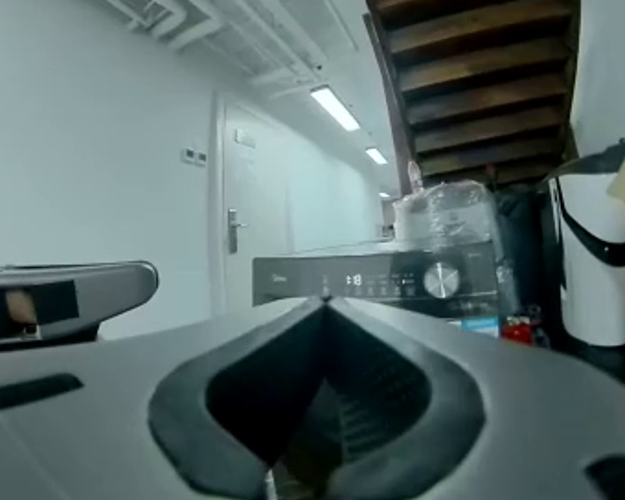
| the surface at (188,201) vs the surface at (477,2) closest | The surface at (477,2) |
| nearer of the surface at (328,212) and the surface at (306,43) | The surface at (306,43) |
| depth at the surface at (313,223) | 10.8 feet |
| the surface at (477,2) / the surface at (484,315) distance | 5.5 feet |
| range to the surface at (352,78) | 8.3 feet |
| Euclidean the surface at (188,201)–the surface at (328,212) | 7.3 feet |
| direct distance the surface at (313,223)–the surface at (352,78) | 5.7 feet |
